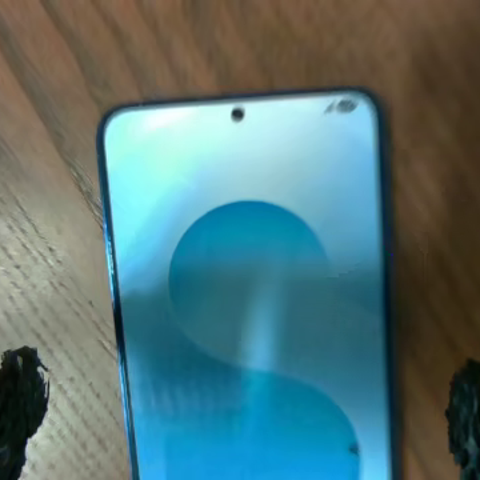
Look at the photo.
The distance separating the phone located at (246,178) from the fingertips is 5.6 centimeters.
